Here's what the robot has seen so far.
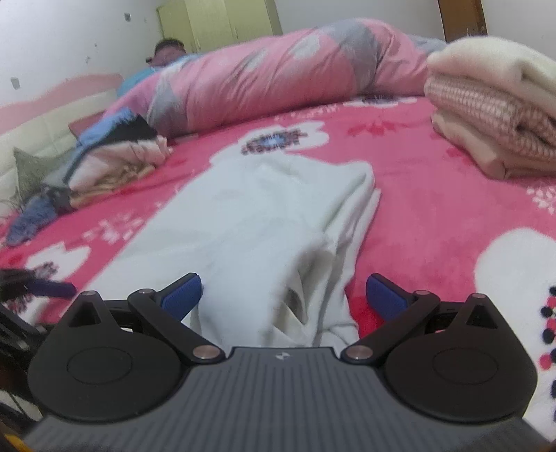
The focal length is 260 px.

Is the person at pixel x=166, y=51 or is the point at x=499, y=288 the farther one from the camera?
It would be the person at pixel x=166, y=51.
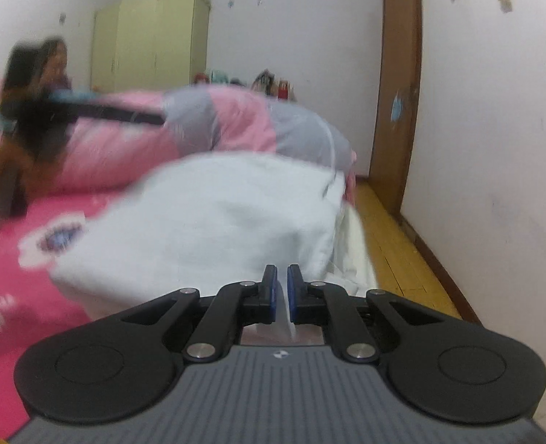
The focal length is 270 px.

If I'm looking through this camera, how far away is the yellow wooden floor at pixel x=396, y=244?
Looks like 155.8 cm.
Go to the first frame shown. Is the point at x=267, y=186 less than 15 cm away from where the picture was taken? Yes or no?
No.
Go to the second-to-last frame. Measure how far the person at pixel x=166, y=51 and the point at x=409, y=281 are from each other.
About 169.5 cm.
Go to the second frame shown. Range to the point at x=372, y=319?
The depth is 7.7 cm.
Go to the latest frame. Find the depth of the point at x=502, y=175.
Around 75.8 cm.
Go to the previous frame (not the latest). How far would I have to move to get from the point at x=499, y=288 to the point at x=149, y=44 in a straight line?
approx 271.0 cm
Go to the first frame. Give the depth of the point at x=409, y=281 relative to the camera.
About 15.0 cm from the camera.
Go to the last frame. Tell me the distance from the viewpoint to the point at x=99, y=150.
61.8 cm or so.
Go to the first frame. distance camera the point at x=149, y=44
179.5 cm from the camera.
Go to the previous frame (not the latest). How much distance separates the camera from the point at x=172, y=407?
It's roughly 3.6 cm from the lens.
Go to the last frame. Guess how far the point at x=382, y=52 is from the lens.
Its depth is about 196.3 cm.
